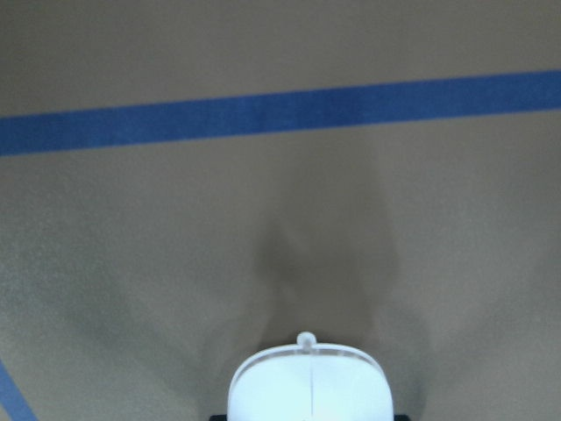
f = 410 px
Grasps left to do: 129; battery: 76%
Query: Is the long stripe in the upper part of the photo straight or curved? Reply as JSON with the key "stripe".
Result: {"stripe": "straight"}
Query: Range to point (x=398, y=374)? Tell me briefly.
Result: The range from the camera to point (x=398, y=374) is 15.4 cm.
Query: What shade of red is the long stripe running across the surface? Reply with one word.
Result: Blue
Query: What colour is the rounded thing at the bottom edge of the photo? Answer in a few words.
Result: It is white
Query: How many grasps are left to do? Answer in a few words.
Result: 129 grasps
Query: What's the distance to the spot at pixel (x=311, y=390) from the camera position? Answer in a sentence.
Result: The distance from the camera to the spot at pixel (x=311, y=390) comes out to 12.9 cm.
